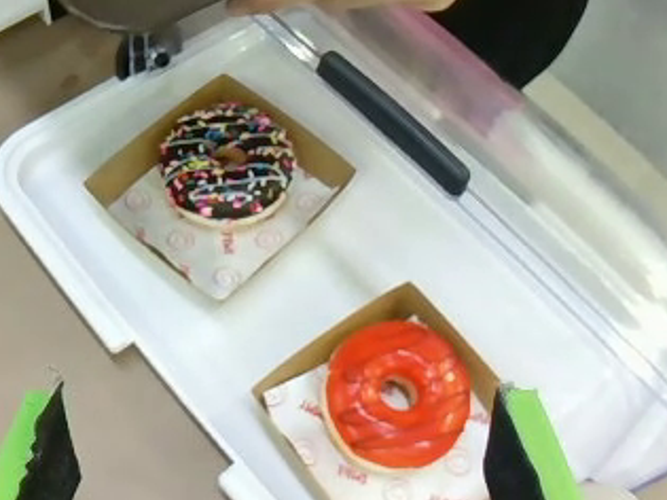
Pretend the robot grabs the dark sprinkled donut near 227,157 and brings it to the red donut near 397,356. Does the gripper carry it left or right in the frame?
a. right b. left
Answer:
a
Select right or left: where is the dark sprinkled donut near 227,157 relative to the cardboard box near 401,304 in the photo?
a. right b. left
Answer:
b
Which direction on screen, down or up, brings the dark sprinkled donut near 227,157 to the red donut near 397,356?
a. up b. down
Answer:
b
In image coordinates, must the dark sprinkled donut near 227,157 move up or down to reach the cardboard box near 401,304?
a. down b. up
Answer:
a
